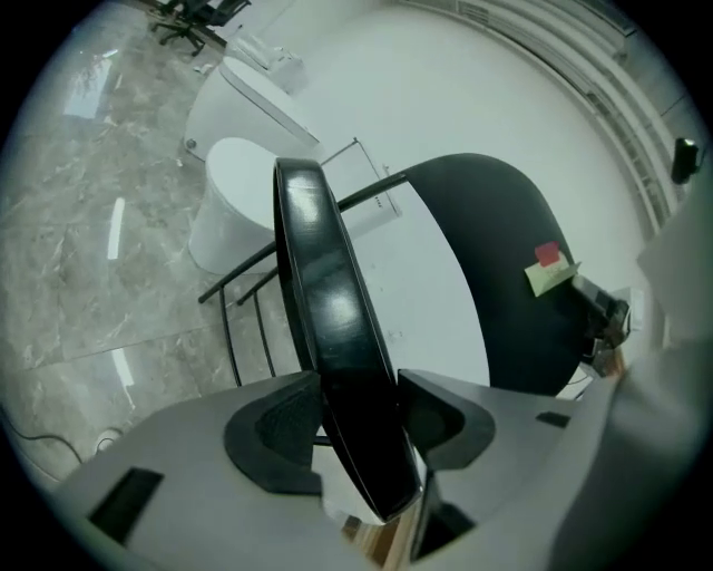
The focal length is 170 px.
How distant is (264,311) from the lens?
77.1 centimetres

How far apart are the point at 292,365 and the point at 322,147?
151.4cm

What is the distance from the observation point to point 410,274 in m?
0.90

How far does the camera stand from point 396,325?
94.3cm

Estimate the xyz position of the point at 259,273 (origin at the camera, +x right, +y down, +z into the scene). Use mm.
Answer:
(-516, -65, 791)

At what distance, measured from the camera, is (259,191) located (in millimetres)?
395

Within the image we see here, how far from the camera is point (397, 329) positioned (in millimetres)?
941

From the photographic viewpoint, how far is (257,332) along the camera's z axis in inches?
27.58

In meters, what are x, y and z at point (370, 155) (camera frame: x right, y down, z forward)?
(0.045, -0.528, 0.577)

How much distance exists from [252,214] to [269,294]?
55.8 centimetres

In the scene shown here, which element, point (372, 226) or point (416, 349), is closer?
point (372, 226)

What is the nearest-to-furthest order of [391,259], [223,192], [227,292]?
[223,192] → [227,292] → [391,259]

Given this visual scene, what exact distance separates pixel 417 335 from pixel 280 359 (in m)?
0.74

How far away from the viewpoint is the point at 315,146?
84.1 centimetres

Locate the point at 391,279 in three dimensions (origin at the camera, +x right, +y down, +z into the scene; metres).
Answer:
(0.184, -0.040, 0.941)

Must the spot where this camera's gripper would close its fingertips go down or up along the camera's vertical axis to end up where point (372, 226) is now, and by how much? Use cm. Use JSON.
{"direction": "up", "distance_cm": 30.8}

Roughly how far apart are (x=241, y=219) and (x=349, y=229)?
0.40 metres

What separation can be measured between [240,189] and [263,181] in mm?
115

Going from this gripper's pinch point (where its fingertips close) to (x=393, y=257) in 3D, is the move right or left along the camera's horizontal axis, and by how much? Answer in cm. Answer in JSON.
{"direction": "right", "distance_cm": 18.8}

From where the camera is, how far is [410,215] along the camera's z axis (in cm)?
88.3

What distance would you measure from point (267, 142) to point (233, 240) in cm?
72.3

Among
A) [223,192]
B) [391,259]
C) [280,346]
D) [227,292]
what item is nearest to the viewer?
[223,192]

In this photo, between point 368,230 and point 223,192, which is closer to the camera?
point 223,192

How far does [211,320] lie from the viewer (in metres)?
0.51

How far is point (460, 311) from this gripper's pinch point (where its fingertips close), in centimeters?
88.0

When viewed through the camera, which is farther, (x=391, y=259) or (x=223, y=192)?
(x=391, y=259)

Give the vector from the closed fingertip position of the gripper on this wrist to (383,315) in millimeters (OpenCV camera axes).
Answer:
(136, 114, 858)
